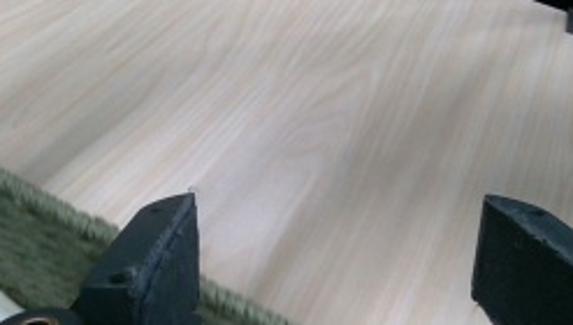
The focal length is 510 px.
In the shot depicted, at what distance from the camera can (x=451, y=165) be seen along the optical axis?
1.187ft

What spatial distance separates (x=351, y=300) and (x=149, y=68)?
0.782 feet

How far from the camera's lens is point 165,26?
437 millimetres

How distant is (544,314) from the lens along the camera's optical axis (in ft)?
0.26

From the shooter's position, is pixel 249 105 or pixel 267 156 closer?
pixel 267 156

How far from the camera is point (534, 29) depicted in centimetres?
49.7

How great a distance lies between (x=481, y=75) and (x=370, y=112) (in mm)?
120

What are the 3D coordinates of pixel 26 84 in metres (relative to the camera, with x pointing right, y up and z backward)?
(-0.189, 0.056, -0.372)

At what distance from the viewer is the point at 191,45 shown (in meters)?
0.42

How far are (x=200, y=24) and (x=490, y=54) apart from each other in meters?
0.26

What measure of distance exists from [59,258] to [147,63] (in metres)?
0.24

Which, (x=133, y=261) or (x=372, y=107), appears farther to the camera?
(x=372, y=107)

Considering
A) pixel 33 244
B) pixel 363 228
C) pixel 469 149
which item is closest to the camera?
pixel 33 244

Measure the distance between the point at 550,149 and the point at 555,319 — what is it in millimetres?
350

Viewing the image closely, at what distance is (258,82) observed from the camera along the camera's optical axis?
15.78 inches

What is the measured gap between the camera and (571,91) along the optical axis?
435 millimetres

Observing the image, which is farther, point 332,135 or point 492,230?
point 332,135

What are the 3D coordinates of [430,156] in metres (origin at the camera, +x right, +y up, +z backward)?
(0.105, 0.004, -0.366)

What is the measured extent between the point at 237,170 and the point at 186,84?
0.09 metres

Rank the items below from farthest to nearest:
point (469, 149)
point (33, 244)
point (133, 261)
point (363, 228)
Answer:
point (469, 149)
point (363, 228)
point (33, 244)
point (133, 261)

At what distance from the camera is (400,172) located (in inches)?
13.87

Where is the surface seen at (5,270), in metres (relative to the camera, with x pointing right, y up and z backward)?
(-0.128, -0.049, -0.228)

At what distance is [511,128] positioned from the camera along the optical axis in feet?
1.30
